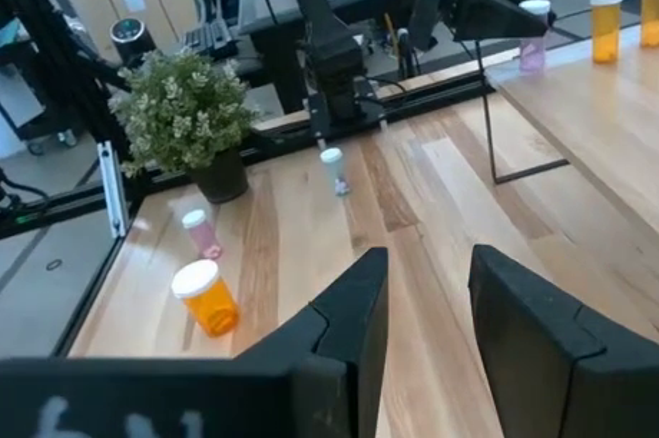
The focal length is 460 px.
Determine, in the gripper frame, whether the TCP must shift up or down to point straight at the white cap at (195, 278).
down

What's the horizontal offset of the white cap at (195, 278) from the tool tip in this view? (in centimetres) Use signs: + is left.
19.4

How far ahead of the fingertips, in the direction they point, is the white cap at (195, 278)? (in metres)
0.280

